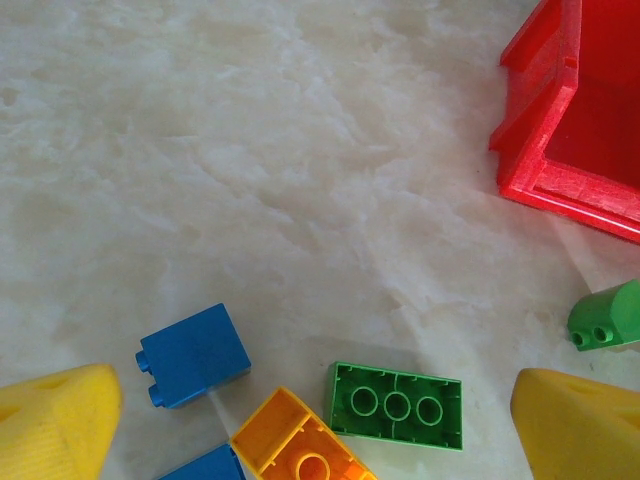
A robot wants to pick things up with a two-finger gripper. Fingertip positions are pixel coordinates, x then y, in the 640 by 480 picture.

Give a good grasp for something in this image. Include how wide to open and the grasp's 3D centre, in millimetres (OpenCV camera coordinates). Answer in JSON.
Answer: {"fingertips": [[176, 312], [220, 415]], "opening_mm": 55, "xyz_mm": [-56, 58, 191]}

